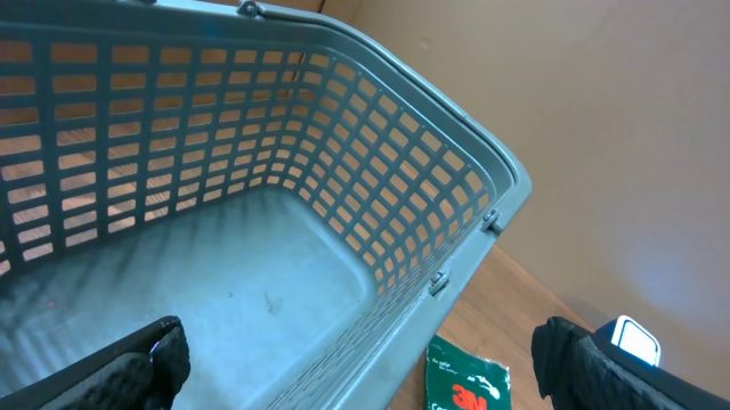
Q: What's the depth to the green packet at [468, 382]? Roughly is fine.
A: Somewhere near 49 cm.
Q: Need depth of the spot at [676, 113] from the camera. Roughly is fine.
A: The spot at [676, 113] sits about 59 cm away.
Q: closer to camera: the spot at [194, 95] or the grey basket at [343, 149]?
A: the spot at [194, 95]
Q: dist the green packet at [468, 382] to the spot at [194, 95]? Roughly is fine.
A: roughly 47 cm
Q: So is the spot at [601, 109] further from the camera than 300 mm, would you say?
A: Yes
